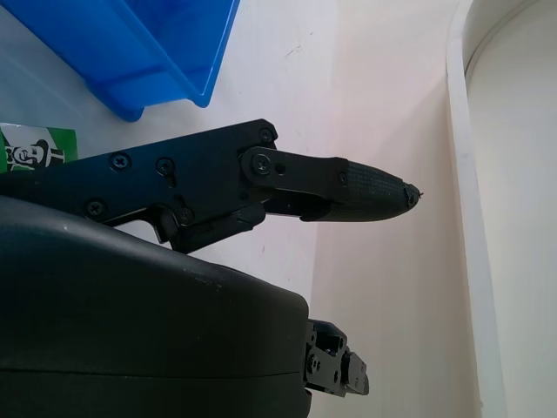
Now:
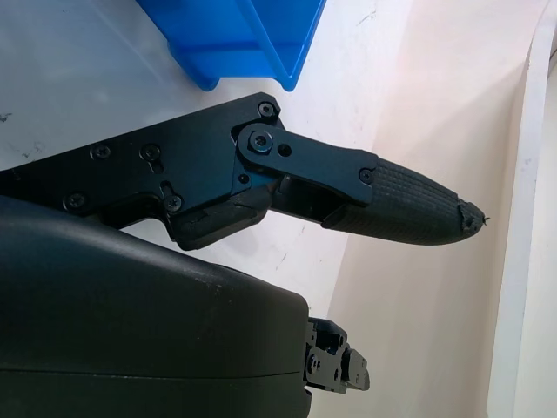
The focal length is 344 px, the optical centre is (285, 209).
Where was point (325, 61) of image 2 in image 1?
[255, 90]
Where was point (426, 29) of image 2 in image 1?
[355, 56]
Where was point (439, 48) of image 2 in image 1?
[369, 71]
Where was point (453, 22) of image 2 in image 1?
[377, 47]
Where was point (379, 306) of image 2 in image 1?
[361, 323]
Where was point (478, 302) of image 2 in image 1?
[454, 301]
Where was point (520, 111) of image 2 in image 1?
[450, 114]
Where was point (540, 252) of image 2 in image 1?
[500, 241]
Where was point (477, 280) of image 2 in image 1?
[449, 279]
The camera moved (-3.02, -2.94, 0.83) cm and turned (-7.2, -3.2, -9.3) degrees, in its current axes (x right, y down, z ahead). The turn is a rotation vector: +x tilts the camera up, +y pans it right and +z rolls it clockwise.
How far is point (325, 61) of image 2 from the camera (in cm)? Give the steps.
Match in image 1: (255, 90)
Lens distortion: small
Without the rotation = (255, 90) rotated by (7.2, 3.2, 9.3) degrees = (297, 38)
Disparity in x = 297 - 325 = -28 px
Pixels from centre = 297 - 285 = 12 px
Depth = (focal length * move right - pixels from centre * move ahead) / disparity = (344 * (-3.02) - 12 * 0.83) / (-28) = (-1038.88 - 9.96) / (-28) = -1048.84 / (-28) = 37.5 cm
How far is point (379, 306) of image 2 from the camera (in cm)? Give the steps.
Match in image 1: (361, 323)
Lens distortion: small
Without the rotation = (361, 323) rotated by (7.2, 3.2, 9.3) degrees = (363, 290)
Disparity in x = 363 - 379 = -16 px
Pixels from centre = 363 - 285 = 78 px
Depth = (focal length * move right - pixels from centre * move ahead) / disparity = (344 * (-3.02) - 78 * 0.83) / (-16) = (-1038.88 - 64.74) / (-16) = -1103.62 / (-16) = 69.0 cm
